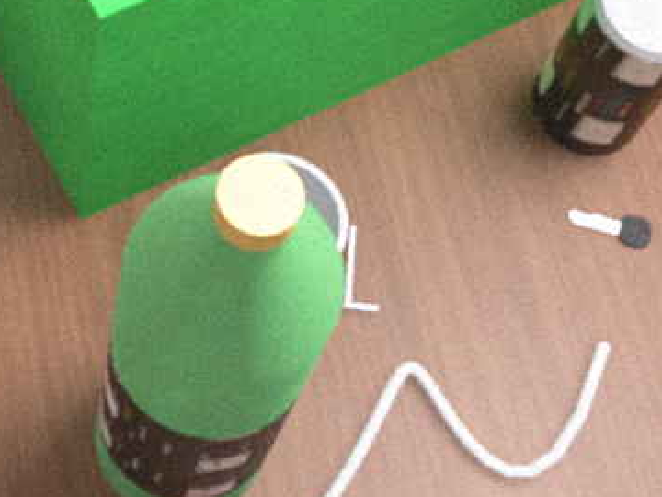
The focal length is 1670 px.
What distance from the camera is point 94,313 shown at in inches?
34.62

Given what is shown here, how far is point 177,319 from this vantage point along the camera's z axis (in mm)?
621

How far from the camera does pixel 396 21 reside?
885 mm

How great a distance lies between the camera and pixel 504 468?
0.879 metres

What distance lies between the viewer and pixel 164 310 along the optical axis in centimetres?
62.3

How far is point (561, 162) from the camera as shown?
0.962m

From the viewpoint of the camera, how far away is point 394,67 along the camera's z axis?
37.28 inches

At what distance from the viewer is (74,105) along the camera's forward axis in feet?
2.635
